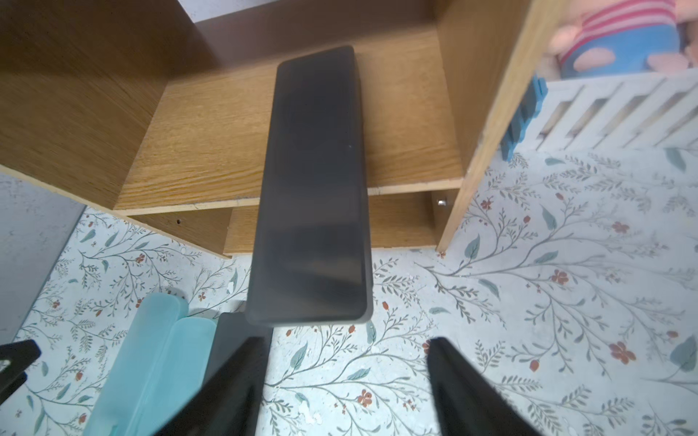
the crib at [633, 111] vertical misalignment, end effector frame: Up by 64 mm.
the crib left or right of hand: Right.
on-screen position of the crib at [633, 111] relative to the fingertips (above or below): Above.
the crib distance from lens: 265 mm.
